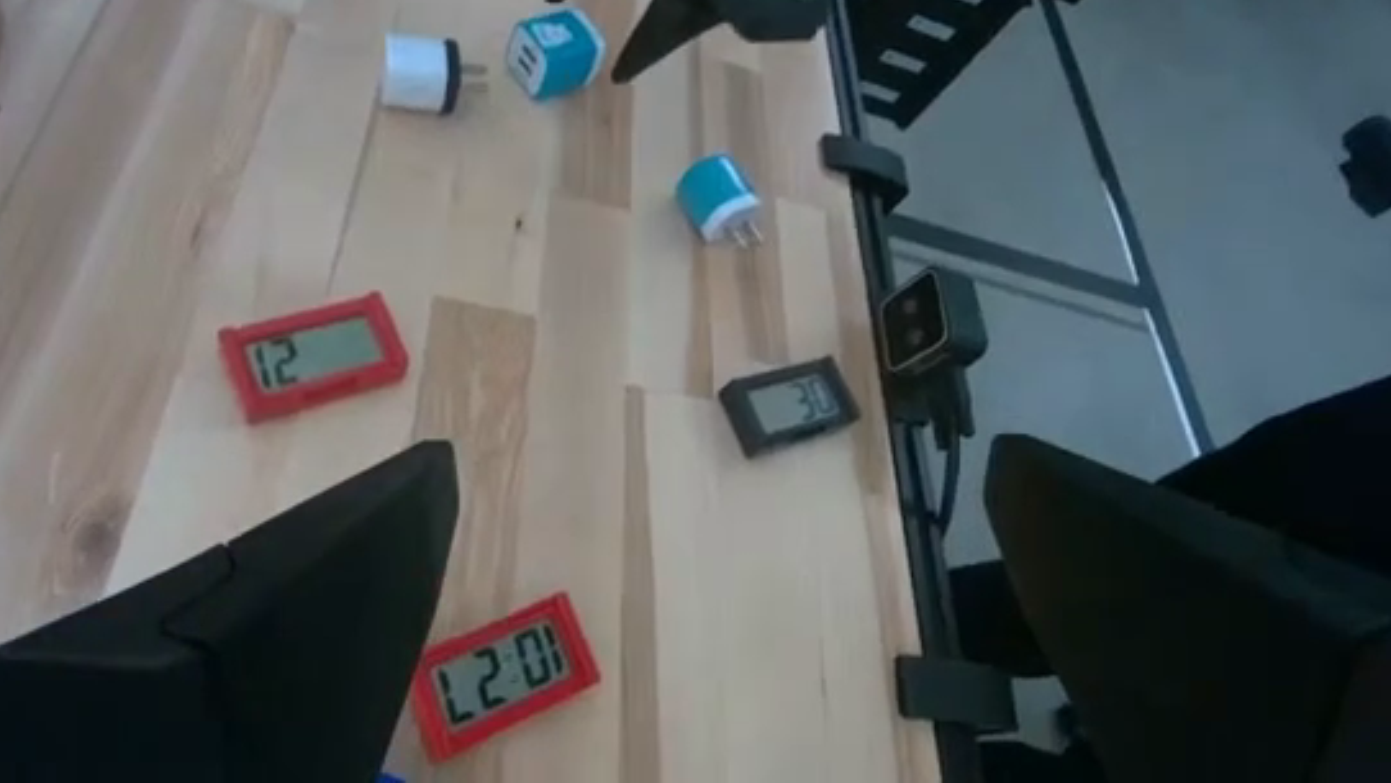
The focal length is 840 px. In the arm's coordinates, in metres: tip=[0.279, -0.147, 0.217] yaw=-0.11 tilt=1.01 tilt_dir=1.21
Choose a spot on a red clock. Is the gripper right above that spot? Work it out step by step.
Red clock: pixel (512, 668)
Where the gripper would land: (449, 735)
Offset right in the picture ≈ 0.020 m
Offset up in the picture ≈ 0.023 m
Picture right, in the arm's axes = (cos(yaw), sin(yaw)) = (cos(-0.11), sin(-0.11)) = (0.994, -0.110)
Picture up, in the arm's axes = (-sin(yaw), cos(yaw)) = (0.110, 0.994)
Move = offset right × picture right + offset up × picture up = 0.020 × (0.994, -0.110) + 0.023 × (0.110, 0.994) = (0.022, 0.021) m
New position = tip + move = (0.279, -0.147) + (0.022, 0.021) = (0.301, -0.126) m
Length of the move = √(0.022² + 0.021²) = 0.030 m
Lined up (within 0.02 m)? 0.030 ≥ 0.02, so no
